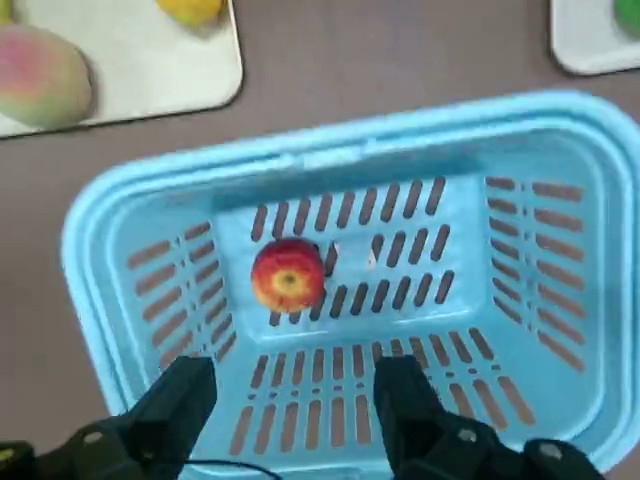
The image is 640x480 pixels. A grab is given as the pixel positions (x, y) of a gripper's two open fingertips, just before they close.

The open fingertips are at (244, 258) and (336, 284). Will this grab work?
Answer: No

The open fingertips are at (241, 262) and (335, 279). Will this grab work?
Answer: No

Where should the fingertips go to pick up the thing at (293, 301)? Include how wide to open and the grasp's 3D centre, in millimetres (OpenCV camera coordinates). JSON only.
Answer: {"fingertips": [[285, 315], [295, 224]], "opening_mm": 90, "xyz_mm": [-31, 26, 365]}

